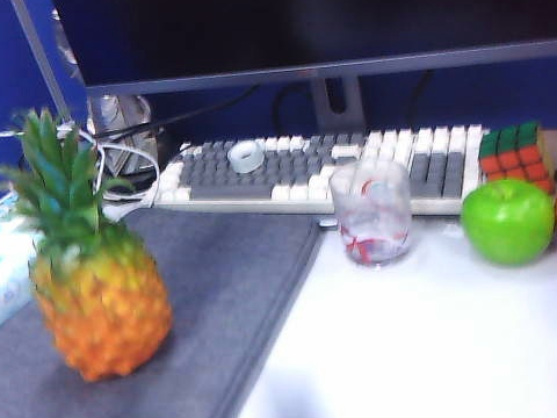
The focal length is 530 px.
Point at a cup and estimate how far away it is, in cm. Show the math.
Position in the image: (357, 193)
Opposite edges: (368, 162), (375, 266)
Size in pixels = √((375 − 368)² + (266 − 162)²) = 104 px
True size ≈ 10.7 cm
Distance = focal length × true size ÷ size in pixels = 530 × 10.7 ÷ 104 = 54.5 cm
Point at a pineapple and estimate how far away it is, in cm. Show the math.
Position in the image: (100, 292)
Opposite edges: (26, 116), (131, 369)
Size in pixels = √((131 − 26)² + (369 − 116)²) = 274 px
True size ≈ 21.7 cm
Distance = focal length × true size ÷ size in pixels = 530 × 21.7 ÷ 274 = 42.0 cm
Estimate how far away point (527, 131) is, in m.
0.543
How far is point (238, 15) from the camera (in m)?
0.576
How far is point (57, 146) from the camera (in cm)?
39.9
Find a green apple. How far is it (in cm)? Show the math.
Position in the image: (507, 217)
Opposite edges: (507, 179), (507, 264)
Size in pixels = 264 − 179 = 85 px
True size ≈ 7.8 cm
Distance = focal length × true size ÷ size in pixels = 530 × 7.8 ÷ 85 = 48.6 cm
